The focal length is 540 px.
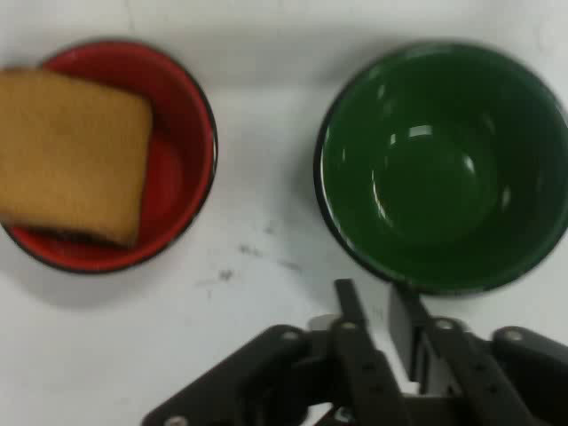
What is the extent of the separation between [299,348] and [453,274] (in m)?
0.230

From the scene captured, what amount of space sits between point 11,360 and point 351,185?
10.62 inches

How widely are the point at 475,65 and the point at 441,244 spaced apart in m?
0.115

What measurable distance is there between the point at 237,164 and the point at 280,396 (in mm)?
277

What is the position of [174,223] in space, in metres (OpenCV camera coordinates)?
(-0.071, 0.007, 0.348)

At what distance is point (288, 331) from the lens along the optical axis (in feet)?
0.437

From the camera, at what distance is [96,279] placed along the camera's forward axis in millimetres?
387

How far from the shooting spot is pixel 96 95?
35.3 centimetres

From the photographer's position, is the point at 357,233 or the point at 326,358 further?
the point at 357,233

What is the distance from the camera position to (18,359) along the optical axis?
1.262 feet

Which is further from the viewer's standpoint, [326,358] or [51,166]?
[51,166]

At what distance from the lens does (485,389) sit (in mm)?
105

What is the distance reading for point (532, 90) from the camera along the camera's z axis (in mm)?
314

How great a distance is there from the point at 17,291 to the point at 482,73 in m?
0.347

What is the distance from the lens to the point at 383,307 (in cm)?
37.1

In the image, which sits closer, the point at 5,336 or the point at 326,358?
the point at 326,358

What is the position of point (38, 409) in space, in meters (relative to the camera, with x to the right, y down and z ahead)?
(-0.172, 0.139, 0.380)

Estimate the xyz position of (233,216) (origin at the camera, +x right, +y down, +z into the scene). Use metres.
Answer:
(-0.037, 0.003, 0.385)

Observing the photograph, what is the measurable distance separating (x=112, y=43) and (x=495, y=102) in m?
0.244

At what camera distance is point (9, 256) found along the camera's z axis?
392mm

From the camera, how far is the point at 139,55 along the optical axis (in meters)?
0.346
